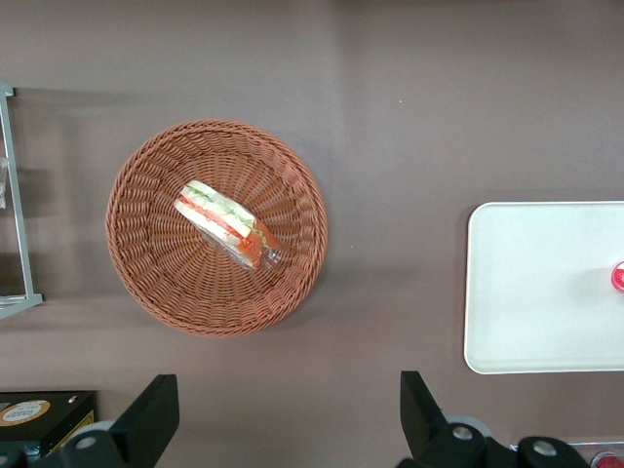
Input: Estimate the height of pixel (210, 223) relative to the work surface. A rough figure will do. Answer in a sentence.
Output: Its height is 99 mm.
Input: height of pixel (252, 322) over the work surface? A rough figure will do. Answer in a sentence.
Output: It's 51 mm up.
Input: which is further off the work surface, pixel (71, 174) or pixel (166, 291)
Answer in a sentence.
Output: Pixel (166, 291) is higher.
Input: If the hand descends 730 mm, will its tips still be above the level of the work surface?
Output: No
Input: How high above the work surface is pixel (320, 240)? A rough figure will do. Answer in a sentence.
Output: Its height is 54 mm.
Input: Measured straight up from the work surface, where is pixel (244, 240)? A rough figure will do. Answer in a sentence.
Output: It's 123 mm up.
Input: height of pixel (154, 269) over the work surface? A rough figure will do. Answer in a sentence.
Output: Its height is 17 mm.
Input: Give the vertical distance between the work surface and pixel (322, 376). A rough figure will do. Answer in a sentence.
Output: It's 0 mm up.
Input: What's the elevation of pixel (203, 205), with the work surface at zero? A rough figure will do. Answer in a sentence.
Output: It's 76 mm up.
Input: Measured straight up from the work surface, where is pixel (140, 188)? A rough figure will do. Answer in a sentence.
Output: It's 32 mm up.
